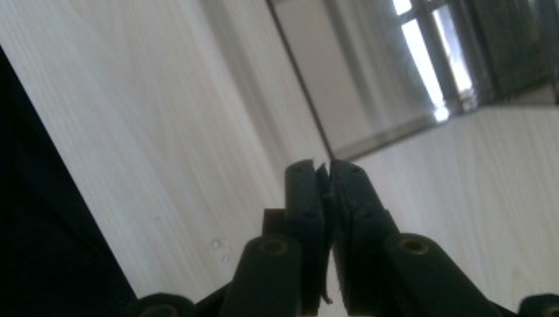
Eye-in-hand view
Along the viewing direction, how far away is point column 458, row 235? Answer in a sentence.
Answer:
The image puts point column 458, row 235 at a depth of 25.1 cm.
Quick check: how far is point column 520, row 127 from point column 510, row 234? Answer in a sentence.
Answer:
The straight-line distance between point column 520, row 127 and point column 510, row 234 is 7.7 cm.
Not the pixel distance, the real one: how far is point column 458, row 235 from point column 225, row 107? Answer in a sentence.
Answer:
The straight-line distance between point column 458, row 235 and point column 225, row 107 is 18.6 cm.
